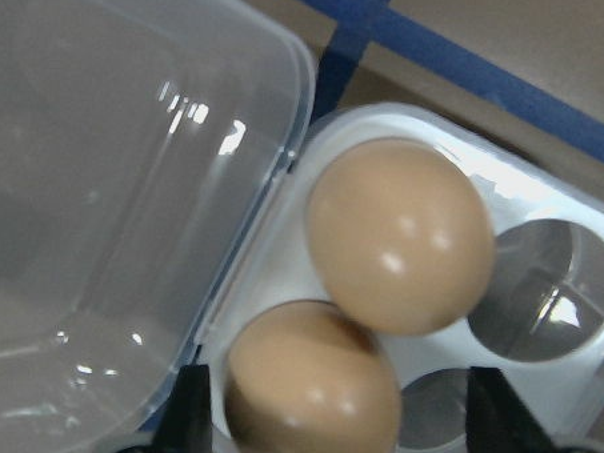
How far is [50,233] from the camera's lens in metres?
0.174

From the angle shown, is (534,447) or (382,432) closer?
(534,447)

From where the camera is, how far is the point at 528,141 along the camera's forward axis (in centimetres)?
18.4

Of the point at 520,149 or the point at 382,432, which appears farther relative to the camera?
the point at 520,149

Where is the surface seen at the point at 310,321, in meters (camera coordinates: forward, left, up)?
(0.145, -0.002, -0.022)

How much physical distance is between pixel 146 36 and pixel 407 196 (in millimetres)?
85

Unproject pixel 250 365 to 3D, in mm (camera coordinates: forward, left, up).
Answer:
(142, 12, -32)

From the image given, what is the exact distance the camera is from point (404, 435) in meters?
0.189

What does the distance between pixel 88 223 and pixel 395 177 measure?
0.301 feet

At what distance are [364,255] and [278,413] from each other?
0.130ft

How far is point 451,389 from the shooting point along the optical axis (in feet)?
0.619

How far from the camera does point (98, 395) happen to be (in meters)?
0.192

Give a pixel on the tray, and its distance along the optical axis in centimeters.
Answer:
[594, 319], 17.3 centimeters

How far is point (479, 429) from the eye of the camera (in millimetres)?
138

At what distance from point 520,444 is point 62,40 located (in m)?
0.144

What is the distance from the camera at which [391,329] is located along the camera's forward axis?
0.449ft

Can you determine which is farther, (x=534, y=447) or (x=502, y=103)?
(x=502, y=103)

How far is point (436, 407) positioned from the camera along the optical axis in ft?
0.621
